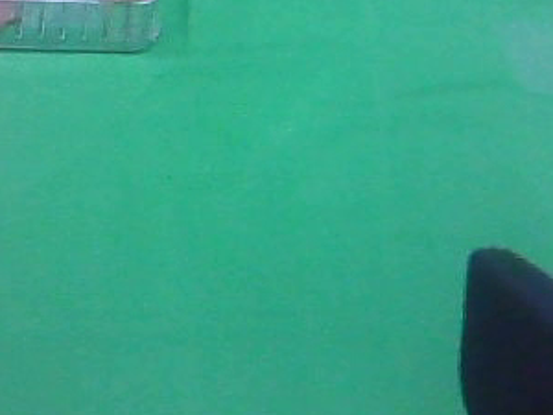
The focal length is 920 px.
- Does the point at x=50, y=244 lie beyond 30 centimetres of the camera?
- Yes
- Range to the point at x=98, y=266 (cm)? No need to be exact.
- It's roughly 39 centimetres from the lens.
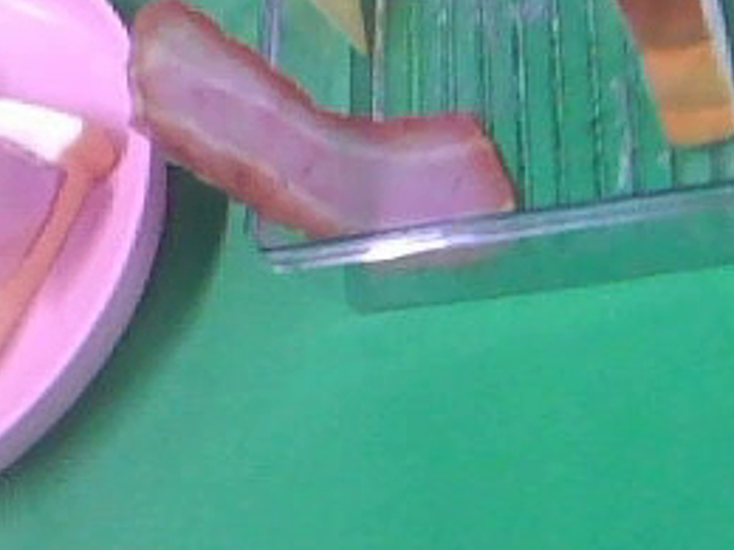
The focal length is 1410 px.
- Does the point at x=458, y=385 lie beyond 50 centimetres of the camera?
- No
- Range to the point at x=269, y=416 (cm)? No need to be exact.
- It's roughly 39 centimetres from the lens.
